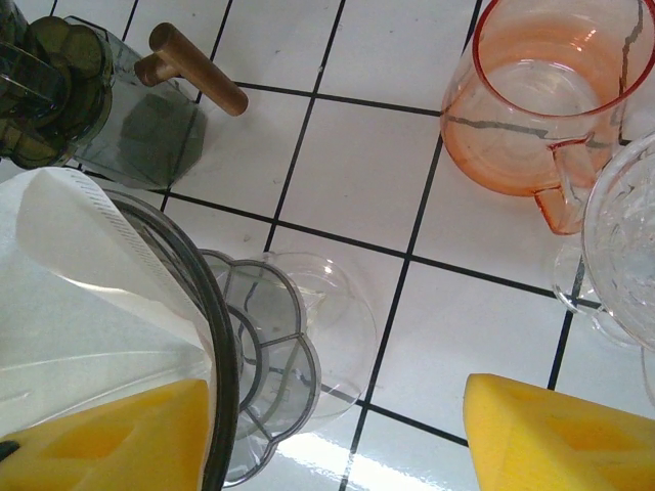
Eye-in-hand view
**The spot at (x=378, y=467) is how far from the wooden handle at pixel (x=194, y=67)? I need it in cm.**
27.6 cm.

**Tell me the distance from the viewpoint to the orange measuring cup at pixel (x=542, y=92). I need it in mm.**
258 mm.

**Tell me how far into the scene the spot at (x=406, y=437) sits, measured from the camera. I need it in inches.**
9.9 in.

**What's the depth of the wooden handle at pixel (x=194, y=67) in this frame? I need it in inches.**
9.8 in.

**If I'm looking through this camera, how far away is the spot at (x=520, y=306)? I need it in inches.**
9.6 in.

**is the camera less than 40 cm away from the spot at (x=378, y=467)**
Yep.

